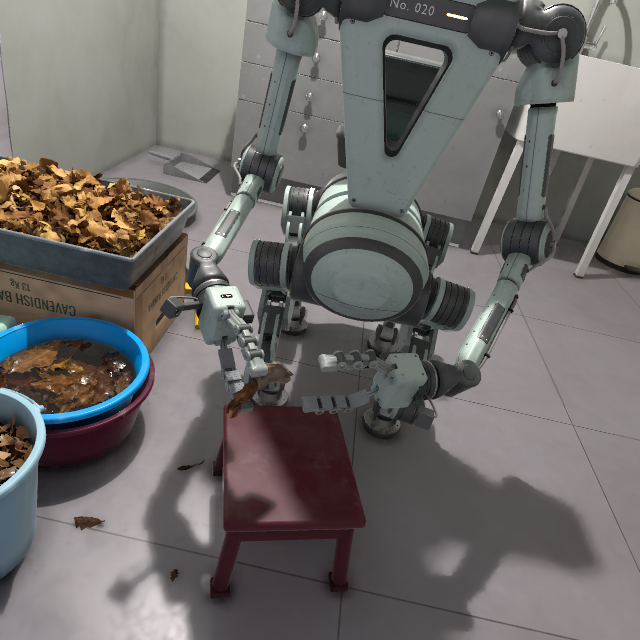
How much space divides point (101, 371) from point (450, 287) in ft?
2.385

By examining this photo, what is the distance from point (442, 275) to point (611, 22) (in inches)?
57.35

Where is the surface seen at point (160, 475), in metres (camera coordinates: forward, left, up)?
(0.985, 0.313, -0.305)

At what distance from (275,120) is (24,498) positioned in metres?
0.782

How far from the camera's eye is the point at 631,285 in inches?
94.33

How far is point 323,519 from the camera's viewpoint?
76.0 cm

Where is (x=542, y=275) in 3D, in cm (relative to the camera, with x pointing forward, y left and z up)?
(228.2, -101.1, 20.2)

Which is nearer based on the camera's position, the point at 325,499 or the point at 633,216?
the point at 325,499

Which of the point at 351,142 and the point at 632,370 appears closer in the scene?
the point at 351,142

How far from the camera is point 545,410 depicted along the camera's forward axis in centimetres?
141.3

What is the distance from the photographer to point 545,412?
140.5cm

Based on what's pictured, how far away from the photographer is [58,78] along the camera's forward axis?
1820mm

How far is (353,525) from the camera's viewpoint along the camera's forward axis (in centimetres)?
76.9

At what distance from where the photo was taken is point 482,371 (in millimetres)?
1519

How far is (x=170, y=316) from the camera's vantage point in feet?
2.397

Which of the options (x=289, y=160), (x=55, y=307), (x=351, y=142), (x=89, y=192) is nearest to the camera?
(x=351, y=142)

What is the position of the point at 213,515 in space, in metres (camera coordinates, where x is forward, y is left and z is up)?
(0.934, 0.198, -0.363)

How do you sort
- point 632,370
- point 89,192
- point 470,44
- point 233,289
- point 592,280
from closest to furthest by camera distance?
point 233,289
point 470,44
point 89,192
point 632,370
point 592,280

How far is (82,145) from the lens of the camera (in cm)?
207.8

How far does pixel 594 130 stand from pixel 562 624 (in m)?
1.829

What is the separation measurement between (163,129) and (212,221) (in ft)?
3.415

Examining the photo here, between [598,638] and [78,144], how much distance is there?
7.442ft

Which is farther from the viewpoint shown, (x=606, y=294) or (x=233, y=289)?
(x=606, y=294)
